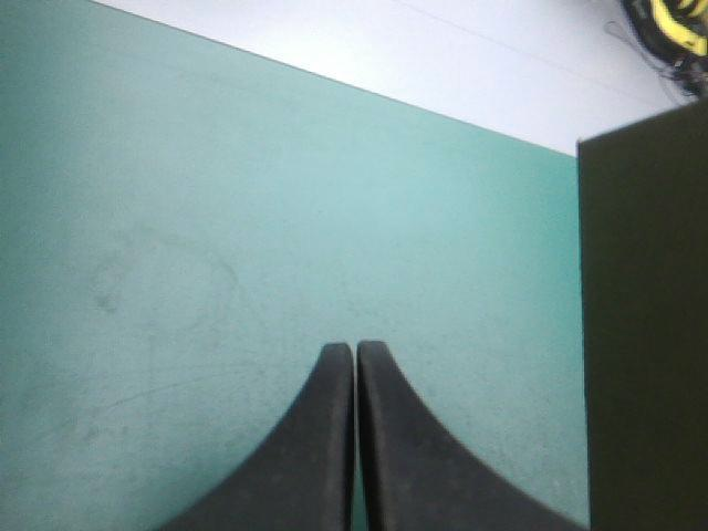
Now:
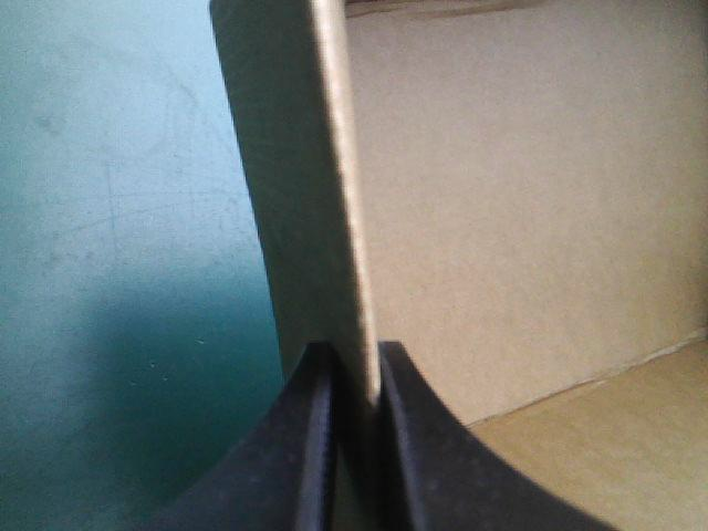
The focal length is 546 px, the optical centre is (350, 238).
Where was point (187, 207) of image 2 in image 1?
[219, 380]
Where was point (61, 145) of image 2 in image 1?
[113, 321]
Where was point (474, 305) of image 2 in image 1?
hidden
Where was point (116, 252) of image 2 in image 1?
[149, 427]
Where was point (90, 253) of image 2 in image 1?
[125, 428]
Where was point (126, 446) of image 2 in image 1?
out of view
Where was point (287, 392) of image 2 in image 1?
on the gripper
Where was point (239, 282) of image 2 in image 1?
hidden
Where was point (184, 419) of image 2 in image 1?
out of view
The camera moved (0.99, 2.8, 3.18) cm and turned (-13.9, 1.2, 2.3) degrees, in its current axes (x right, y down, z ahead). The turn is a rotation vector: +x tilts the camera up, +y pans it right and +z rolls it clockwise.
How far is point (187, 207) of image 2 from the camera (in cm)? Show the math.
Same point in image 1: (219, 380)
Lens distortion: small
Without the rotation = (219, 380) rotated by (13.9, -1.2, -2.3) degrees = (214, 250)
Disparity in y = 250 - 207 = 43 px
Pixels from centre = 250 - 238 = 12 px
Depth = (focal length × move down - pixels from centre × move ahead) / disparity = (546 × 2.8 - 12 × 3.18) / 43 = (1528.8 - 38.16) / 43 = 1490.64 / 43 = 34.7 cm
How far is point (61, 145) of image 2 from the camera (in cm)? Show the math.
Same point in image 1: (113, 321)
Lens distortion: small
Without the rotation = (113, 321) rotated by (13.9, -1.2, -2.3) degrees = (102, 198)
Disparity in y = 198 - 145 = 53 px
Pixels from centre = 198 - 238 = -40 px
Depth = (focal length × move down - pixels from centre × move ahead) / disparity = (546 × 2.8 - (-40) × 3.18) / 53 = (1528.8 - (-127.2)) / 53 = 1656 / 53 = 31.2 cm
